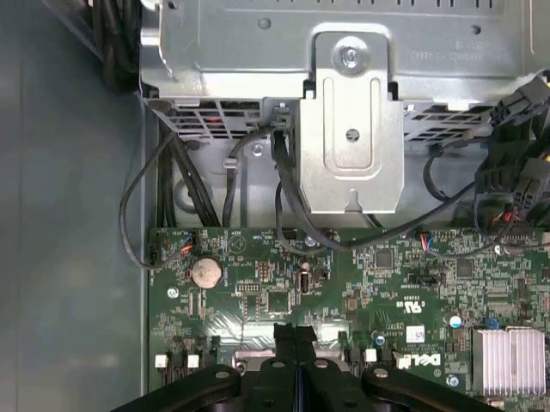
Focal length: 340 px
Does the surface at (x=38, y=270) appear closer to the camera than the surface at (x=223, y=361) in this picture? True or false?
true
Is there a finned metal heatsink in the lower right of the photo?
Yes, a finned metal heatsink is there.
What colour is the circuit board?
Green
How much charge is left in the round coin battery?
I can't tell how much charge it has from a photo.
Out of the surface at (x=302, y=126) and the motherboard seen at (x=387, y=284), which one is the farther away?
the motherboard seen at (x=387, y=284)
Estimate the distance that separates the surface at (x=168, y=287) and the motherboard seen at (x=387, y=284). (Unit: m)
0.152 meters
